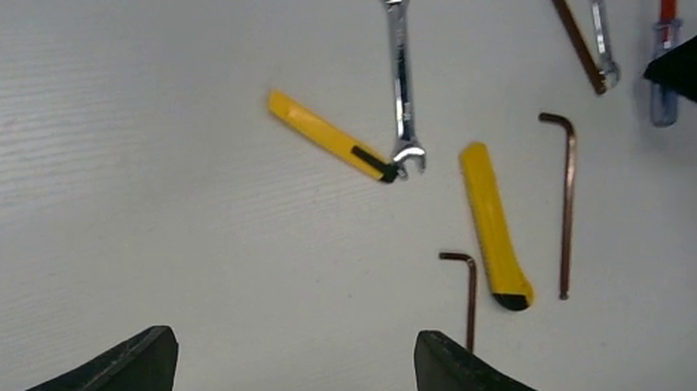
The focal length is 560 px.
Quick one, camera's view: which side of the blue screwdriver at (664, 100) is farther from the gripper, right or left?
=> Right
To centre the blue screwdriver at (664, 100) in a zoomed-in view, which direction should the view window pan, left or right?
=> Right
